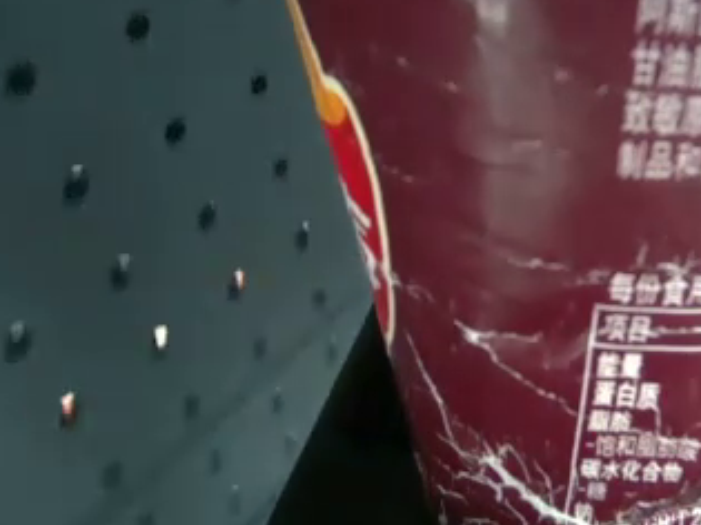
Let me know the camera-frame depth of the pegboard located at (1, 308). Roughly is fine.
Depth: 16 centimeters.
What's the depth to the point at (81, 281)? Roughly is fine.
17 centimeters.
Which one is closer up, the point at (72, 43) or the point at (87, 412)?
The nearer one is the point at (72, 43).
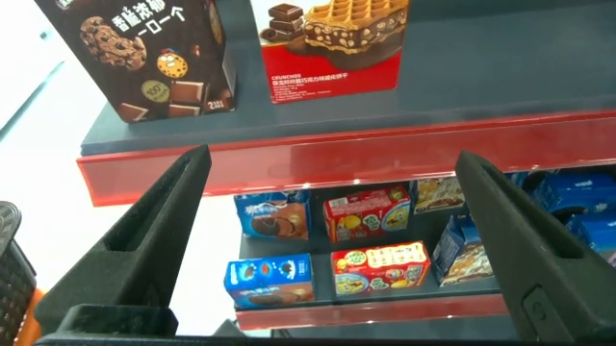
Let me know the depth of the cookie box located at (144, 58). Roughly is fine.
Depth: 21 centimeters.
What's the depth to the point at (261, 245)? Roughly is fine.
58 centimeters.
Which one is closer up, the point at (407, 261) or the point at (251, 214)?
The nearer one is the point at (407, 261).
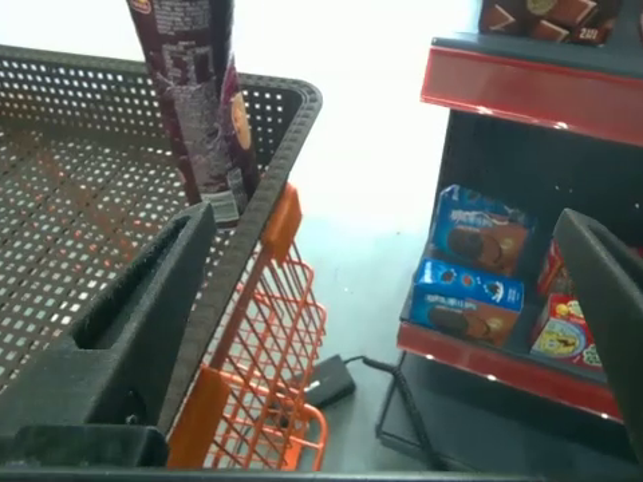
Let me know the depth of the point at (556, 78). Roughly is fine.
Depth: 29 centimeters.
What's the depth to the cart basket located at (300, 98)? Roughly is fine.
38 centimeters.
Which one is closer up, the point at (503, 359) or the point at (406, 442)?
The nearer one is the point at (503, 359).
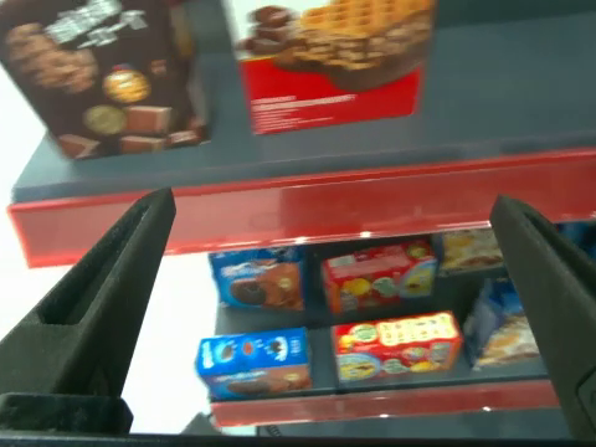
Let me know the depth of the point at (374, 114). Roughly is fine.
Depth: 25 centimeters.
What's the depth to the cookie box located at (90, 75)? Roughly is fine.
21 centimeters.
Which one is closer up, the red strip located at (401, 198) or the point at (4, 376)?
The nearer one is the point at (4, 376).
